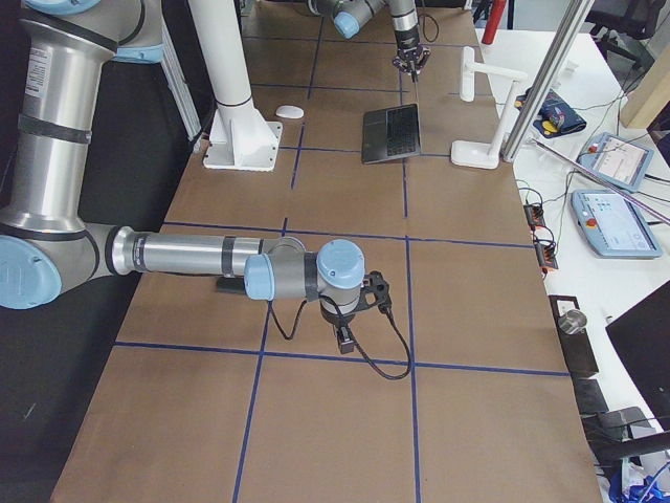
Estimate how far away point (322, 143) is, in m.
1.506
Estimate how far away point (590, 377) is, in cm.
106.4
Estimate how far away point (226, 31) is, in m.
1.089
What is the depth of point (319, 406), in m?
0.950
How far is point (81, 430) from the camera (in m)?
0.915
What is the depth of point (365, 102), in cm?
165.9
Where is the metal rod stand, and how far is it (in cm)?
(659, 213), 138.7 cm
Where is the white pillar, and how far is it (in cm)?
(216, 22), 105.7 cm
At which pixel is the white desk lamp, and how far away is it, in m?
(467, 154), 1.438 m
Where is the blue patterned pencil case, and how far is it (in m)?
(557, 117), 1.714 m
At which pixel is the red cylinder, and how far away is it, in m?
(492, 27), 2.057 m
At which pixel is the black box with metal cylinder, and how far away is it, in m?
(571, 321), 1.085 m
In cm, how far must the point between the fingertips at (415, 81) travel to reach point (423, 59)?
9.3
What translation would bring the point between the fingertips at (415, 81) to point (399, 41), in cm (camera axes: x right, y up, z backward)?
-7.7, 6.8, 13.3
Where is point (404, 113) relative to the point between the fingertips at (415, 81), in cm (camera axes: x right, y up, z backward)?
0.0, -4.5, -20.0
